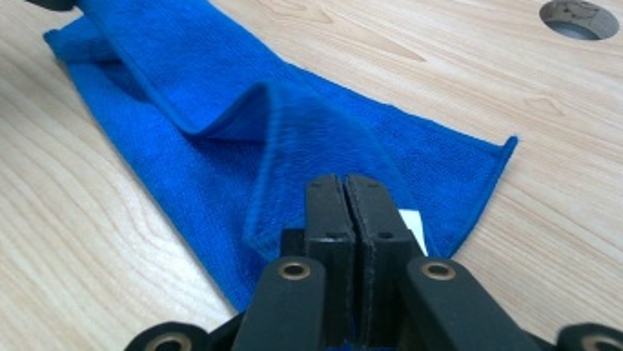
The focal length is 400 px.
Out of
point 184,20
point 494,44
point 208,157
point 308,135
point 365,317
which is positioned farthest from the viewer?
point 494,44

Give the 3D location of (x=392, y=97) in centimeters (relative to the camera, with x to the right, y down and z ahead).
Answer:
(4.7, -4.6, 23.2)

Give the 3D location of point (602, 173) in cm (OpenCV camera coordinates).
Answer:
(14.4, -0.1, 19.6)

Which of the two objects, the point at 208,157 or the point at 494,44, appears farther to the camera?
the point at 494,44

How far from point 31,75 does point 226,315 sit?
21.2 centimetres

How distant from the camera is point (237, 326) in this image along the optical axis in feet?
0.215

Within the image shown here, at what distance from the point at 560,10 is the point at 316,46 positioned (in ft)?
0.580

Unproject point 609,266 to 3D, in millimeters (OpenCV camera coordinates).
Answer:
(127, 39, 168)

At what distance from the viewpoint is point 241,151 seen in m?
0.205

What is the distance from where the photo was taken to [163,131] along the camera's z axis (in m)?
0.211

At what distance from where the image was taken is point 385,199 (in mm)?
92

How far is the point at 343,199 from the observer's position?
0.314ft

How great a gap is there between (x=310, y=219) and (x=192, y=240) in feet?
0.350

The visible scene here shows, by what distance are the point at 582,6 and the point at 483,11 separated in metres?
0.070

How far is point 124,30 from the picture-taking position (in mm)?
221

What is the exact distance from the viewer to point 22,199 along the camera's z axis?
196 millimetres

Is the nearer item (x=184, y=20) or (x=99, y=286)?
(x=99, y=286)

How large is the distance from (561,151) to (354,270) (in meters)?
0.175

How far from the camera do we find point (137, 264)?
17.3 cm

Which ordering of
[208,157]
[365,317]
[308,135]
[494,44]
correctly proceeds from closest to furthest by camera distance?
[365,317]
[308,135]
[208,157]
[494,44]

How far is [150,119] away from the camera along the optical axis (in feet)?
0.713

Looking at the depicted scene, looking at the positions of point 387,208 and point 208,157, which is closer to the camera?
point 387,208

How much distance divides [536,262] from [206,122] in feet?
0.560
